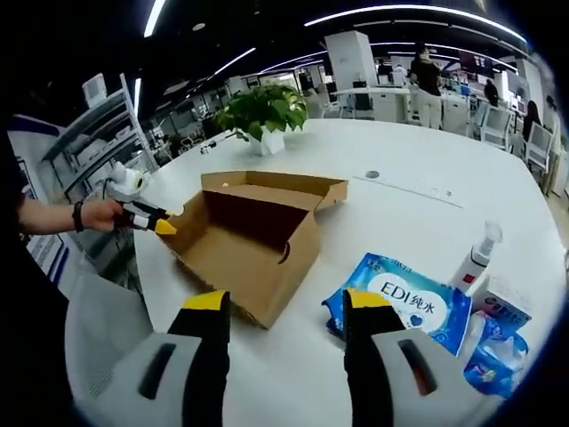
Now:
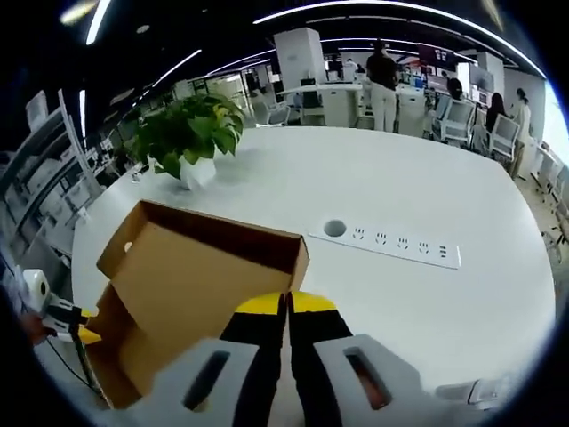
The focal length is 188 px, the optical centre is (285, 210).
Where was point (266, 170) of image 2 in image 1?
[324, 145]
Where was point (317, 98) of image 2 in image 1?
[369, 101]
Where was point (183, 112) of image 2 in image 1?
[264, 95]
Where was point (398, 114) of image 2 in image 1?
[443, 119]
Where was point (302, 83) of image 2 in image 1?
[354, 85]
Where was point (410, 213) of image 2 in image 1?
[428, 173]
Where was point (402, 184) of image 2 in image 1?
[425, 157]
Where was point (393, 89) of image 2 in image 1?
[438, 94]
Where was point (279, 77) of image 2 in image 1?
[332, 79]
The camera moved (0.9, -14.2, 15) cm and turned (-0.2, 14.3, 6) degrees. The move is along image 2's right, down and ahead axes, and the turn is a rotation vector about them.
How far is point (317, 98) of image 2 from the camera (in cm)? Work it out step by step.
In image 1: (369, 101)
Lens distortion: too large to triangulate
Estimated depth ≈ 367.0 cm
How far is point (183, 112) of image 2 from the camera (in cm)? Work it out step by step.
In image 1: (264, 95)
Lens distortion: too large to triangulate
Estimated depth ≈ 38.2 cm
